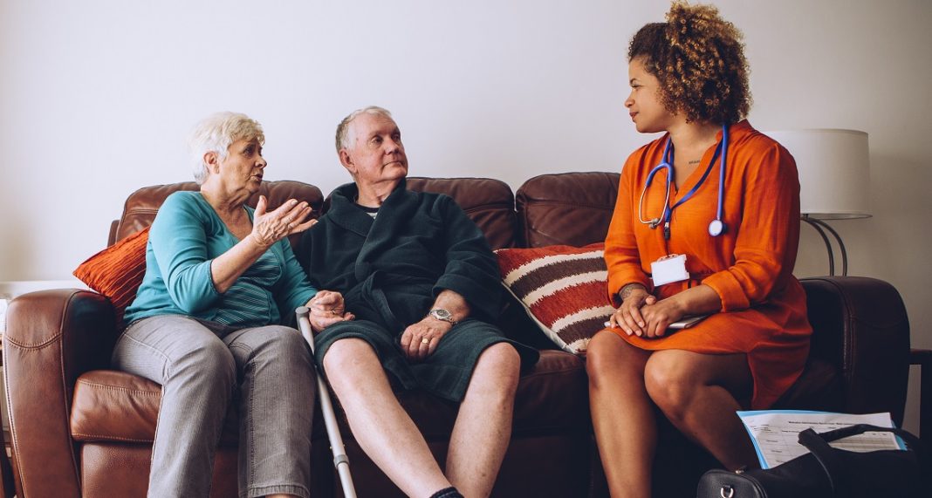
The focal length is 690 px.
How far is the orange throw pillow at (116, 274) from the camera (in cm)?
192.4
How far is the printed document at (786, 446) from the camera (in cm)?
136.3
